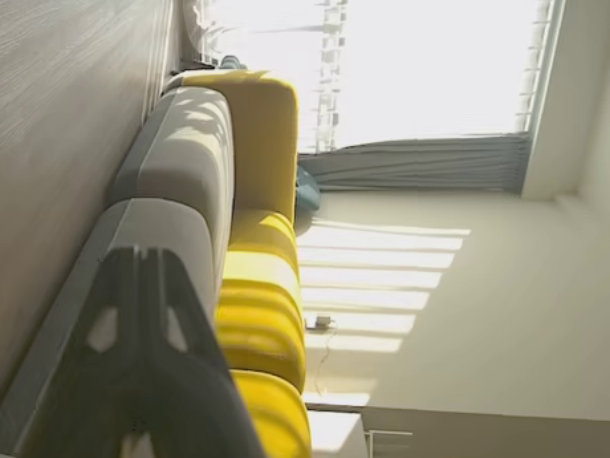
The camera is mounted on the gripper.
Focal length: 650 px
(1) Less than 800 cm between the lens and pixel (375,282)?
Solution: Yep.
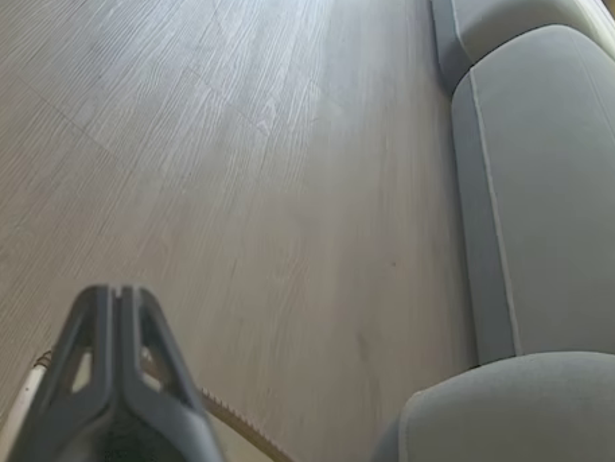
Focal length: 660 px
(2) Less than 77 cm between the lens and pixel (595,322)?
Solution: Nope.
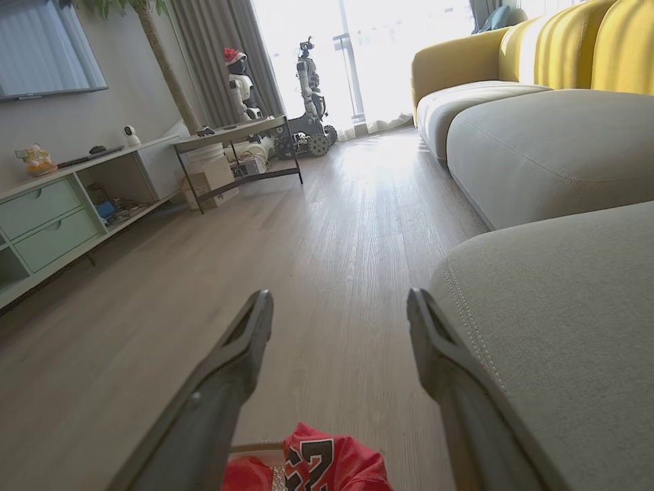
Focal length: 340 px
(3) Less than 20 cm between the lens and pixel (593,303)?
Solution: Nope.
